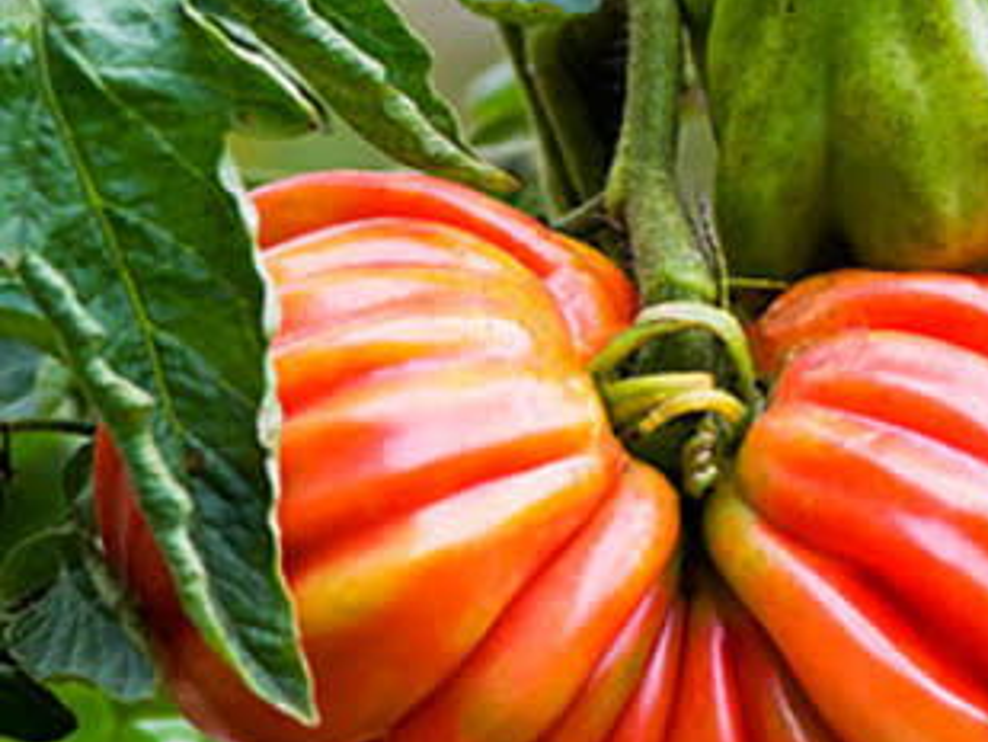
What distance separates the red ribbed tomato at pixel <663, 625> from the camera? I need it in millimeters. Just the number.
336
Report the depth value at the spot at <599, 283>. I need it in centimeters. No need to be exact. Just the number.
35
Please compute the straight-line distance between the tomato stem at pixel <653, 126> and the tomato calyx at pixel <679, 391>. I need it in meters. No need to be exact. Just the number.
0.04
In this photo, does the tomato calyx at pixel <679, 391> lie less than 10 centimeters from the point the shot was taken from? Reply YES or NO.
NO.
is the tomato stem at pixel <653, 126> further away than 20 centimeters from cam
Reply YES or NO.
YES.
